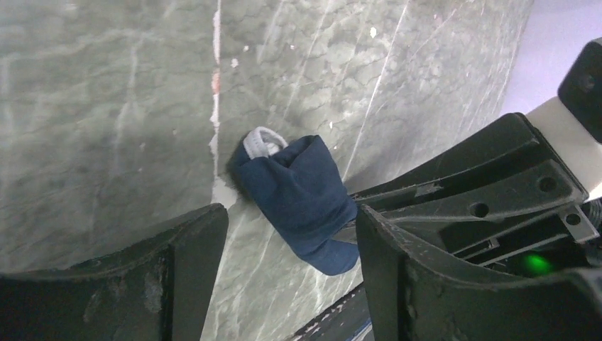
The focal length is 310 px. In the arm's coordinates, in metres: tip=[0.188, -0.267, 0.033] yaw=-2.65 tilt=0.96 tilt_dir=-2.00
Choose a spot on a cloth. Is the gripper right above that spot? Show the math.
Cloth: pixel (291, 181)
Going straight down, the gripper lands at: (287, 208)
Gap right in the image ≈ 0.003 m
Gap up in the image ≈ 0.013 m
Image right, in the arm's axes = (cos(yaw), sin(yaw)) = (cos(-2.65), sin(-2.65)) = (-0.882, -0.472)
Image up, in the arm's axes = (-sin(yaw), cos(yaw)) = (0.472, -0.882)
Move = gap right × image right + gap up × image up = 0.003 × (-0.882, -0.472) + 0.013 × (0.472, -0.882) = (0.003, -0.013) m
Goal = tip + move = (0.188, -0.267) + (0.003, -0.013) = (0.191, -0.280) m
Length of the move = √(0.003² + (-0.013)²) = 0.013 m
Lined up (within 0.02 m)? 0.013 < 0.02, so yes
